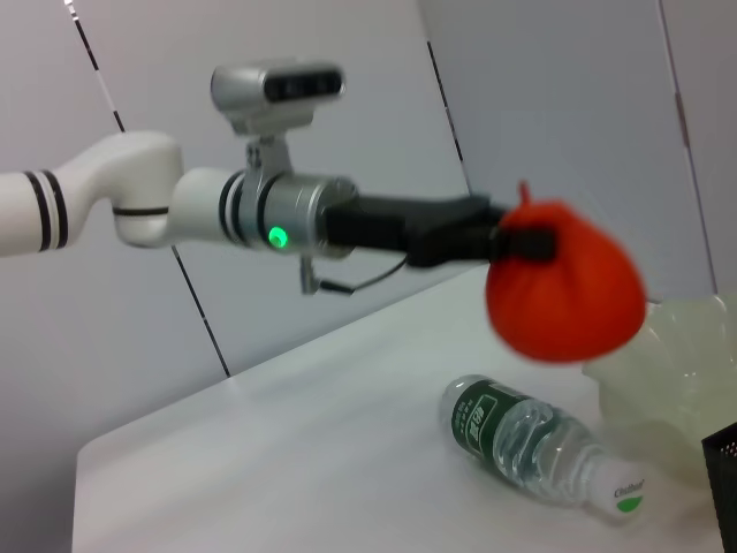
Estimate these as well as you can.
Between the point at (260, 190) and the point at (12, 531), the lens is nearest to the point at (260, 190).
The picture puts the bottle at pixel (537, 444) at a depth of 18.2 inches.
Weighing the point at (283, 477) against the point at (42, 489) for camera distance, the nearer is the point at (283, 477).
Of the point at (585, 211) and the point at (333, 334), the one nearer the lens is the point at (585, 211).
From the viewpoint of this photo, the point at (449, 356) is 29.5 inches away.
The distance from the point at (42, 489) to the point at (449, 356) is 20.4 inches.
